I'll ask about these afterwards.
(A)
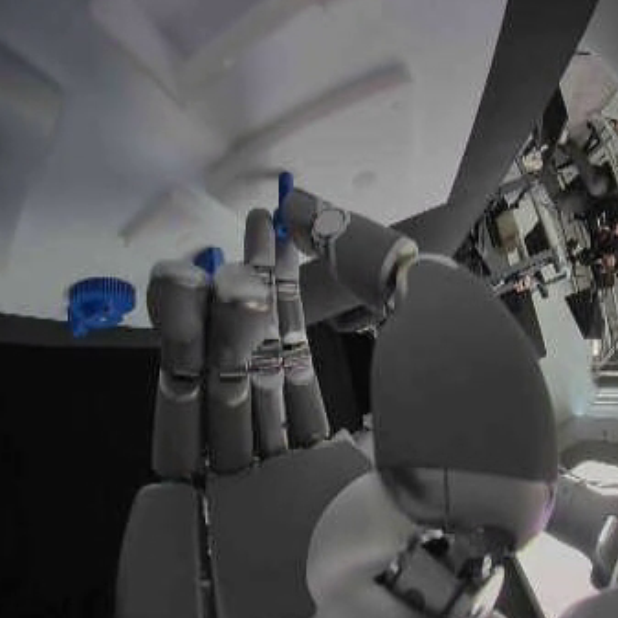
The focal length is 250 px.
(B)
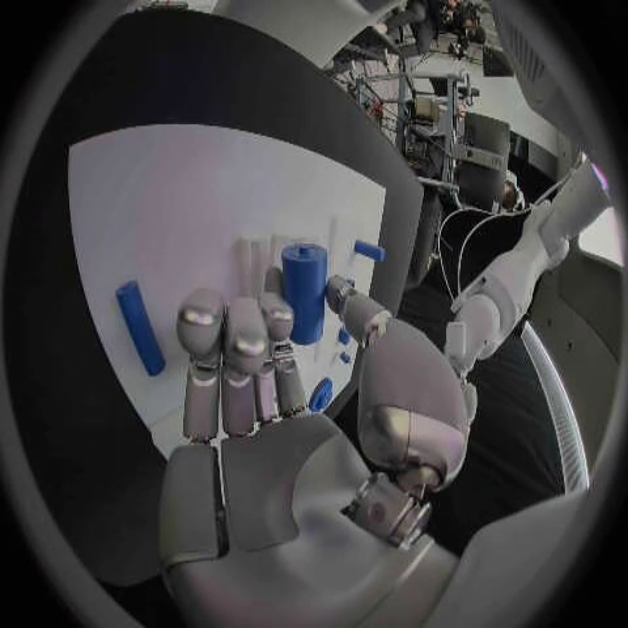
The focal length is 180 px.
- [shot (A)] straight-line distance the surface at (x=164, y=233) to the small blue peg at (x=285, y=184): 8.7 cm
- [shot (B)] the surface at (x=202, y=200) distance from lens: 9.2 cm
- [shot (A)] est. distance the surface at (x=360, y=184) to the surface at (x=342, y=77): 7.7 cm
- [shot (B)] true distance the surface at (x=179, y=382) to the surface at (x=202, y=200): 11.4 cm
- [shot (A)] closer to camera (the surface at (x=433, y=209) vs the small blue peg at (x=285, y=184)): the small blue peg at (x=285, y=184)
